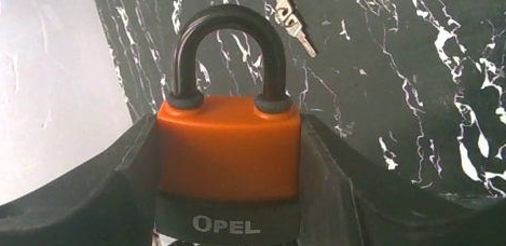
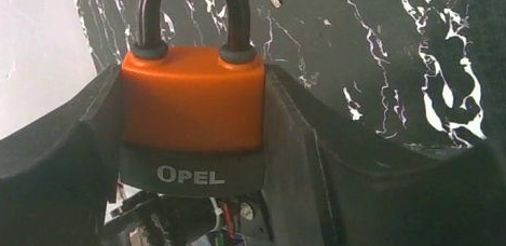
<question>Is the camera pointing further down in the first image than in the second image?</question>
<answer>No.</answer>
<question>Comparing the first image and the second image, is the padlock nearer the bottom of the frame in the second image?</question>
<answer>No.</answer>
